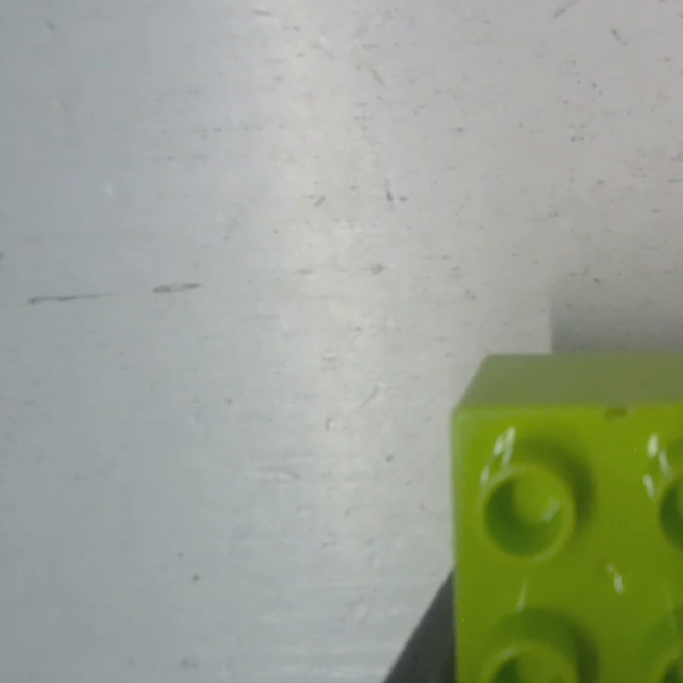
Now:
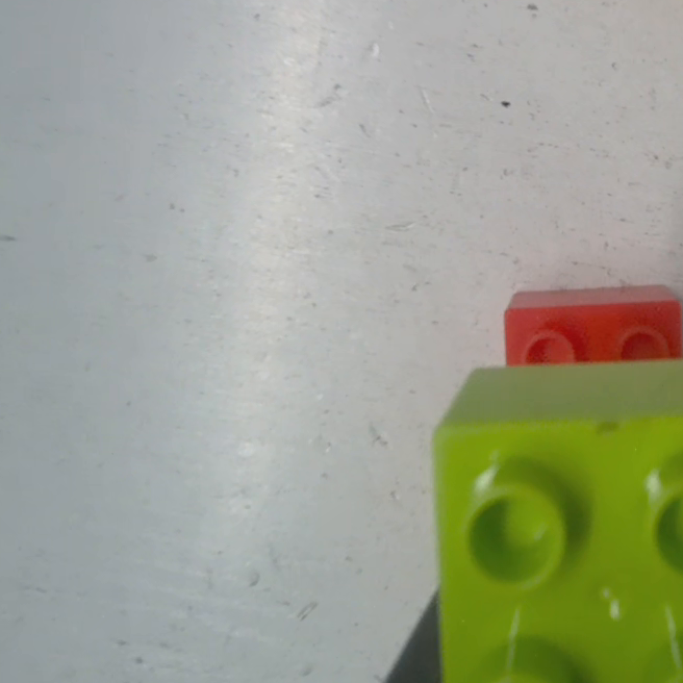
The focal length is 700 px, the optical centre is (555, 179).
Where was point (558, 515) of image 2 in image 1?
moved
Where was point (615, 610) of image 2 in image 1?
moved
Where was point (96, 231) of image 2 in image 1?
[297, 251]
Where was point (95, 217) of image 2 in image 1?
[292, 232]
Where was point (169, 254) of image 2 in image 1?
[397, 259]
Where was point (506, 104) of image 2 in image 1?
out of view
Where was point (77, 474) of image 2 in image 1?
[344, 558]
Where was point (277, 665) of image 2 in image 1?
out of view
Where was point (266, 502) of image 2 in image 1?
hidden
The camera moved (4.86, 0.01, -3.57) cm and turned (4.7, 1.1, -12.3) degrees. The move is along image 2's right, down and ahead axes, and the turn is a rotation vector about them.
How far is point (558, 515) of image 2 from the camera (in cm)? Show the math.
Same point in image 1: it moved, so can't triangulate
Depth ~ 6.5 cm
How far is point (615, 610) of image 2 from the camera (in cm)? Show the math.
Same point in image 1: it moved, so can't triangulate
Depth ~ 6.7 cm
